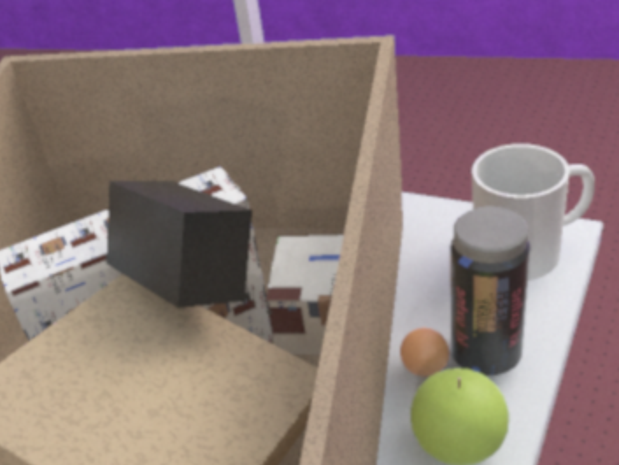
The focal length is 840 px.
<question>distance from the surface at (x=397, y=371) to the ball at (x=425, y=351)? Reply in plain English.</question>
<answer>Measured point to point, the surface at (x=397, y=371) and the ball at (x=425, y=351) are 47mm apart.</answer>
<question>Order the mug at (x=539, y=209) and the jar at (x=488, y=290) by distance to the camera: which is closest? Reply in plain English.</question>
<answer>Comparing the mug at (x=539, y=209) and the jar at (x=488, y=290), the smaller distance from the camera belongs to the jar.</answer>
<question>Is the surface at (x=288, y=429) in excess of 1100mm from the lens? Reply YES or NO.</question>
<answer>NO</answer>
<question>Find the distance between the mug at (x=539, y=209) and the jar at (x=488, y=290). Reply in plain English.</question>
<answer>From the mug at (x=539, y=209) to the jar at (x=488, y=290) it is 142mm.</answer>
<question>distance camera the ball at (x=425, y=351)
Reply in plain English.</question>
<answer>From the lens, the ball at (x=425, y=351) is about 720mm away.</answer>
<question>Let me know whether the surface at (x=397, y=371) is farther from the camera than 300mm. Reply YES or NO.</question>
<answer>YES</answer>
